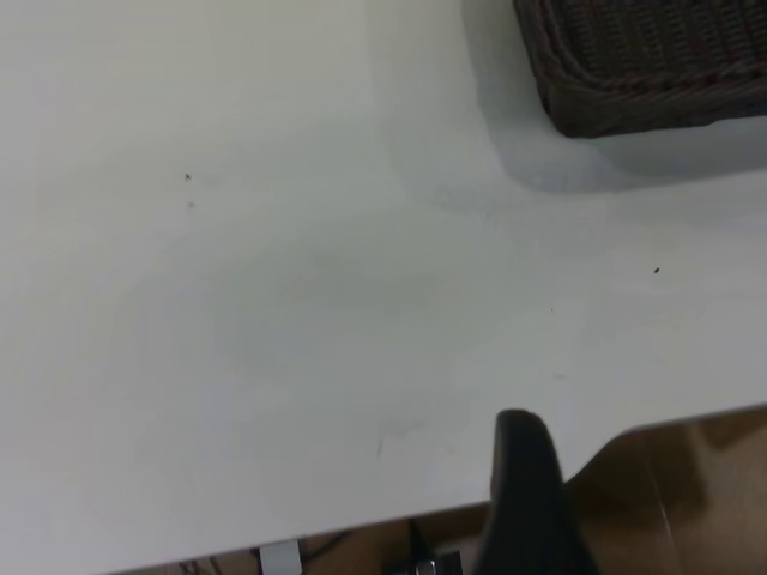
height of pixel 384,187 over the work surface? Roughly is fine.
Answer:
About 0 in.
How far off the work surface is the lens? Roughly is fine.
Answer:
About 16 in.
